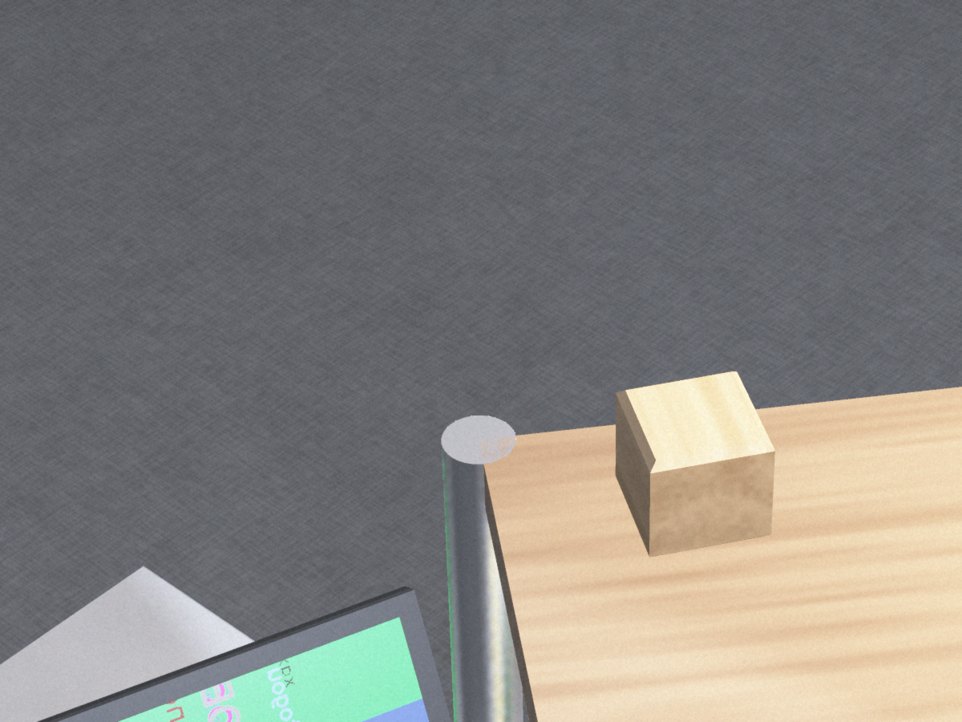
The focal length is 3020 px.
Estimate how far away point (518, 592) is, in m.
0.547
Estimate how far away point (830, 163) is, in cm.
283.5
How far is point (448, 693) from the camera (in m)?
2.309
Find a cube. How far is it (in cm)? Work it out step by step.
Pixel: (694, 464)
Edge pixels: (680, 381), (710, 546)
Size in the image = sqrt((710 - 680)**2 + (546 - 381)**2) = 168 px
Physical size ~ 3.1 cm
Depth = focal length * physical size / size in the image = 3020 * 3.1 / 168 = 55.7 cm
